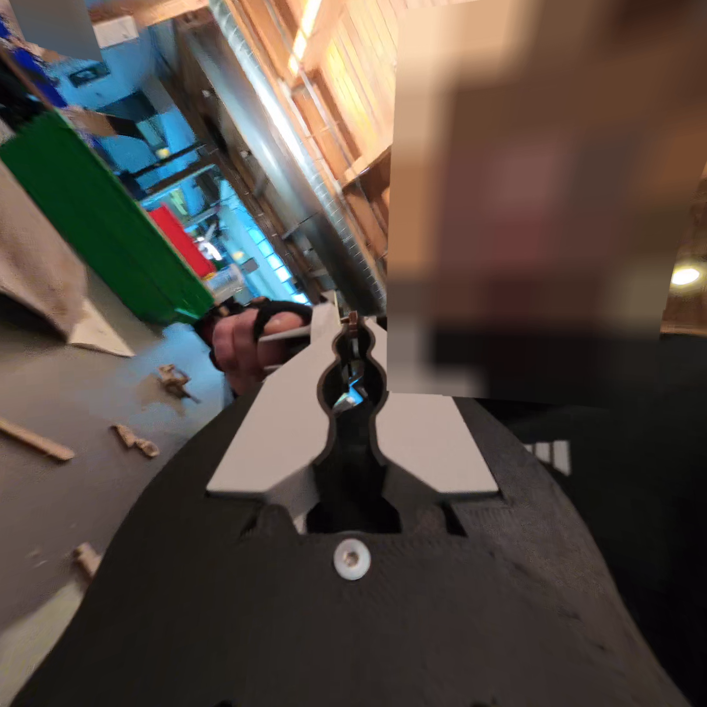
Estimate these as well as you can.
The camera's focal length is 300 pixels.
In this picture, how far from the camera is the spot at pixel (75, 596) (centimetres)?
About 11.3 cm.
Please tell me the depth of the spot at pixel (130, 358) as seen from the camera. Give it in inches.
About 12.5 in.
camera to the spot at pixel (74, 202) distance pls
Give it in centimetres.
About 40.7 cm.
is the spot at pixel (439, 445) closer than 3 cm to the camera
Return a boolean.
False
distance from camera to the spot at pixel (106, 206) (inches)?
About 16.4 in.
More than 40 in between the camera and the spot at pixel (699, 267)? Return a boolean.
True
